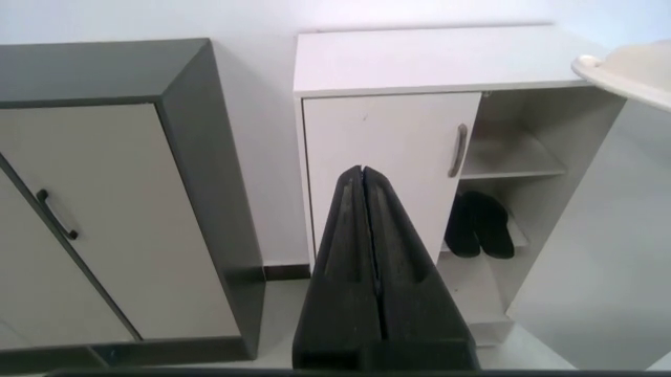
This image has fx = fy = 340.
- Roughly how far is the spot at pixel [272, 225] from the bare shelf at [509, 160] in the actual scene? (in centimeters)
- 57.3 centimeters
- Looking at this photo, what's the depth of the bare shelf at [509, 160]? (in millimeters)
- 615 millimeters
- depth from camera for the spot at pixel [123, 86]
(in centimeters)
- 43.3 centimeters
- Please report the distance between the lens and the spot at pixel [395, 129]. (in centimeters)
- 45.4 centimeters
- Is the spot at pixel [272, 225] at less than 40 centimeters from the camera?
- No
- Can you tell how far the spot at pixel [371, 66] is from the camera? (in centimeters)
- 47.0 centimeters
